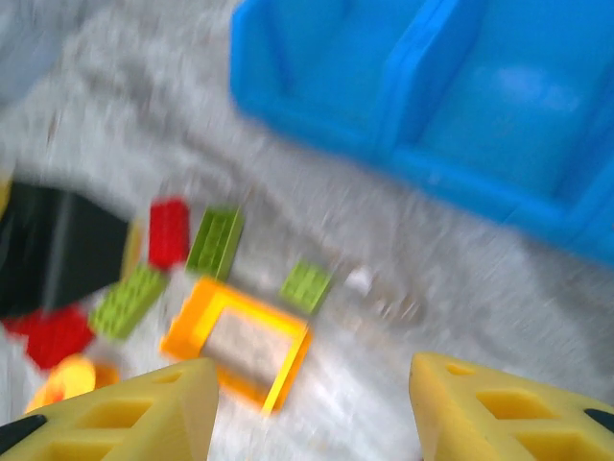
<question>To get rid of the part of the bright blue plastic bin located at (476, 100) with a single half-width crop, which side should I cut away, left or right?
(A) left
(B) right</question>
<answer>(B) right</answer>
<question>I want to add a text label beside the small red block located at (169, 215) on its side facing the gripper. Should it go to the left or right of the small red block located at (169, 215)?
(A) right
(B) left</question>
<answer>(A) right</answer>
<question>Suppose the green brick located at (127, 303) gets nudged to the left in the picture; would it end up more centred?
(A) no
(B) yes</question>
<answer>(A) no</answer>
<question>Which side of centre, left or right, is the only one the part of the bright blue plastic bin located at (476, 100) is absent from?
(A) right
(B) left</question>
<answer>(B) left</answer>
